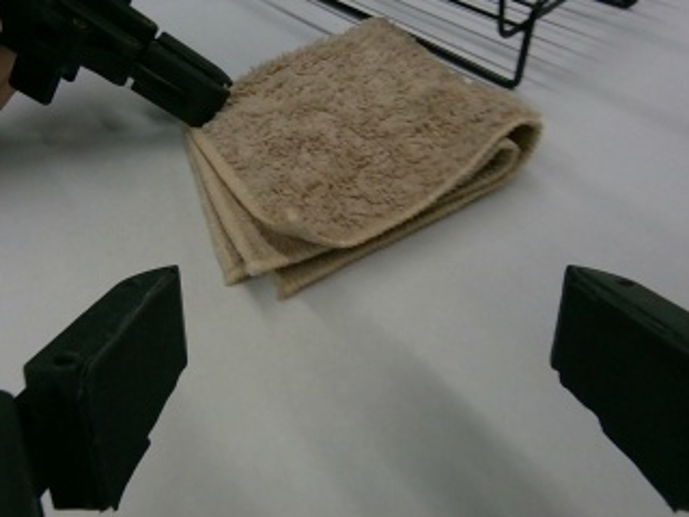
The tan fuzzy cloth @ (356,141) less wide than 25 centimeters? Reply YES or NO.
YES
From this vantage point, how far off is the tan fuzzy cloth @ (356,141)? Tell me briefly.
Its depth is about 20 centimeters.
